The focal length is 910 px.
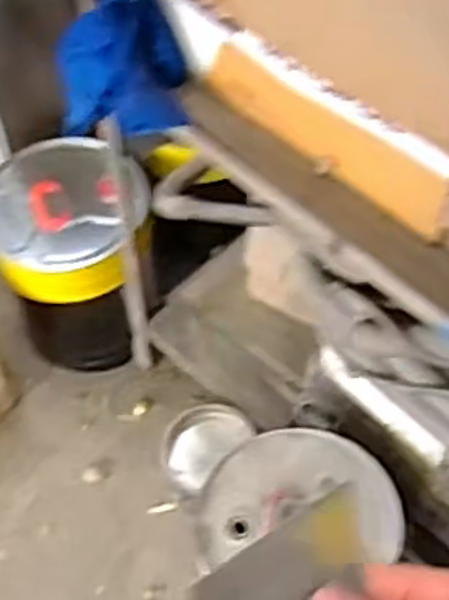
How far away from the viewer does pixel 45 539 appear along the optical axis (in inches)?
60.53

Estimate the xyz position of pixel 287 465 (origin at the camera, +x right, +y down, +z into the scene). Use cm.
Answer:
(8.4, 22.0, 119.8)

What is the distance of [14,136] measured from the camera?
1.51 m

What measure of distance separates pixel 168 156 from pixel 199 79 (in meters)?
0.41

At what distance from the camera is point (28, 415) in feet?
5.45

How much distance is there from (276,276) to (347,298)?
40.0cm

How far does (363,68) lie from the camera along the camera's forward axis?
0.88 m

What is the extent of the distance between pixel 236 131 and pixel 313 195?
0.12 metres

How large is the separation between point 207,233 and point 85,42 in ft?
1.98

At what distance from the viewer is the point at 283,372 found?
1.45 metres

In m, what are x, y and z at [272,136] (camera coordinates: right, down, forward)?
(0.054, -0.184, 1.039)

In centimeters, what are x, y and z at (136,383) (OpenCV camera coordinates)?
(-16.1, 15.4, 167.2)

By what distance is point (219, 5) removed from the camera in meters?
0.98

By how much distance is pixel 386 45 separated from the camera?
83.9 cm

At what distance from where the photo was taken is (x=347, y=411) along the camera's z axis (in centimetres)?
127.8

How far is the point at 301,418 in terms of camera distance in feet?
4.60
